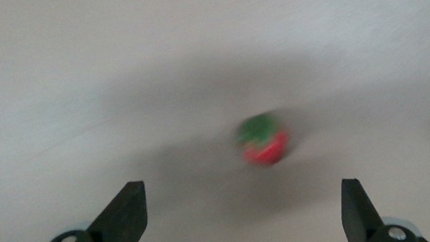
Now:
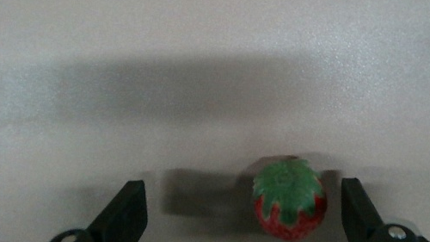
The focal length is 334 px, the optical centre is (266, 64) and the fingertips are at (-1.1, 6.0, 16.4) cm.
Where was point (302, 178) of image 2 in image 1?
[267, 122]
